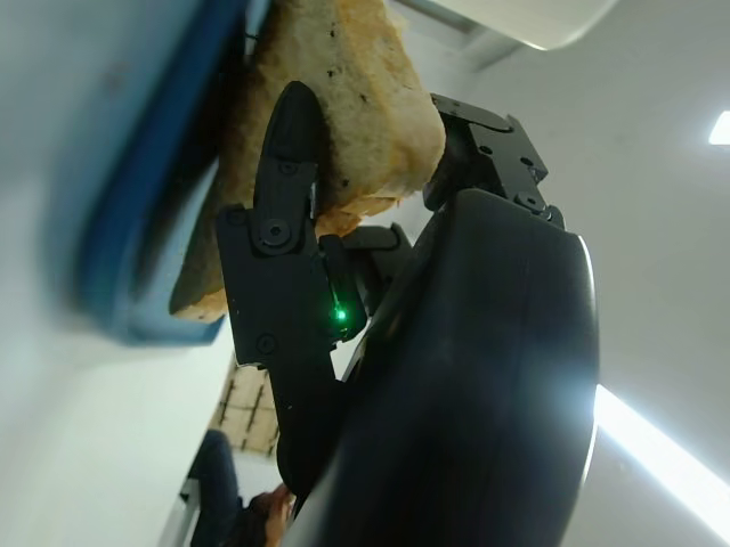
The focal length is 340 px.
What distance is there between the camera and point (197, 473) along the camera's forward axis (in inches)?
52.50

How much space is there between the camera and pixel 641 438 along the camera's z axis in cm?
168.3

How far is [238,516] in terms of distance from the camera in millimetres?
1335

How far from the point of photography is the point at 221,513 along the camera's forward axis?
1289 millimetres

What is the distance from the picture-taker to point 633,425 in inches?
68.27
